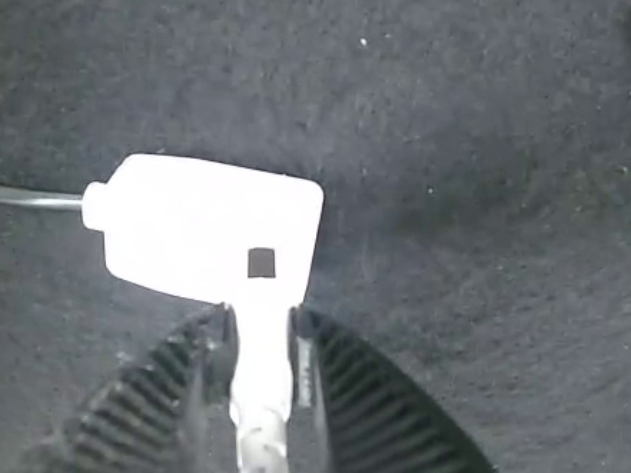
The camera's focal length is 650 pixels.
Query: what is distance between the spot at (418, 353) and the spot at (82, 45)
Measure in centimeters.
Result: 12.0
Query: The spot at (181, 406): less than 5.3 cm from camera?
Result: No.
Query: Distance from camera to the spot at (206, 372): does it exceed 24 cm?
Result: No.
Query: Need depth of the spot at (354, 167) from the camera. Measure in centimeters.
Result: 15.5
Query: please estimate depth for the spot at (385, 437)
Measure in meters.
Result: 0.094
